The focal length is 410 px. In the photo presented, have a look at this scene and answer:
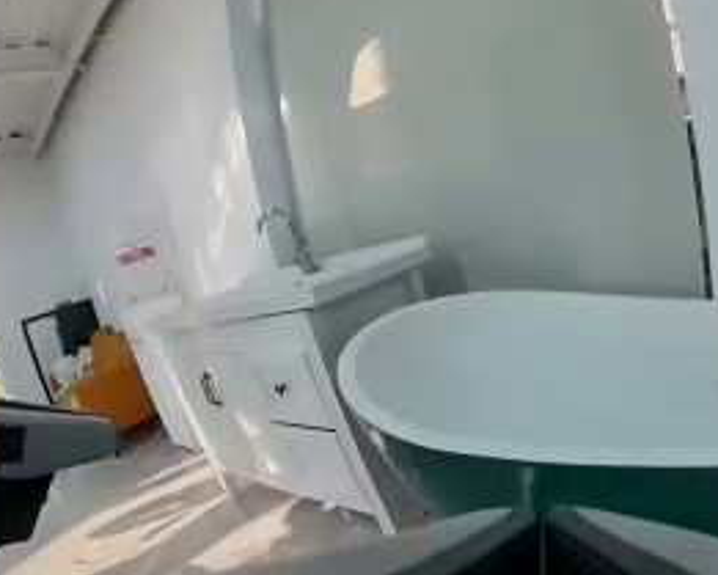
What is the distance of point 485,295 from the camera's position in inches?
42.36

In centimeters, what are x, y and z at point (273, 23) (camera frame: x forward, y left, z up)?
(178.4, 44.4, 113.6)

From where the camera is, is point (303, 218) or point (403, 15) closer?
point (403, 15)

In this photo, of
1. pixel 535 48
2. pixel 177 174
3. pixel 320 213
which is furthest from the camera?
pixel 177 174

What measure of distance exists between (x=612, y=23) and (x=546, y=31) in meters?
0.20

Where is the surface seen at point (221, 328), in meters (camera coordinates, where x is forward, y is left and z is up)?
(1.295, 0.406, -0.116)

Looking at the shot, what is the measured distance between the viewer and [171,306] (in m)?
2.56

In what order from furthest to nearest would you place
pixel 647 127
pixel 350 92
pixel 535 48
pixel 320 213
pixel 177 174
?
pixel 177 174 > pixel 320 213 > pixel 350 92 > pixel 535 48 > pixel 647 127

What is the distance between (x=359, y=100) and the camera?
61.03 inches

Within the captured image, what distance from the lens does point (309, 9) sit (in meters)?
1.63

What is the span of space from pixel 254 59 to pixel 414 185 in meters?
0.99

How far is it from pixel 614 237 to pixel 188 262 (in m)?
2.19

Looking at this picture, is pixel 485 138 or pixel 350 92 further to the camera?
pixel 350 92

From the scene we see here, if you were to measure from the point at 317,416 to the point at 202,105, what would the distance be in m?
1.60

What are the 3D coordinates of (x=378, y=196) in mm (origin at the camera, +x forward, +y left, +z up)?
(1590, -62, 338)

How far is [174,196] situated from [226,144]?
64.2cm

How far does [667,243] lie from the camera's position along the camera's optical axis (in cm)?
93.3

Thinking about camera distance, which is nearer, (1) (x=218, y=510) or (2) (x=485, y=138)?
(2) (x=485, y=138)

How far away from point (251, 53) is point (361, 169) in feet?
2.57

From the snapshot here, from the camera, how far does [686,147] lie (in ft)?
2.75

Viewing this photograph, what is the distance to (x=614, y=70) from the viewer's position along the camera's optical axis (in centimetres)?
92.3

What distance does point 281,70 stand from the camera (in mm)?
1798

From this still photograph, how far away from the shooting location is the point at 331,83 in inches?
63.98
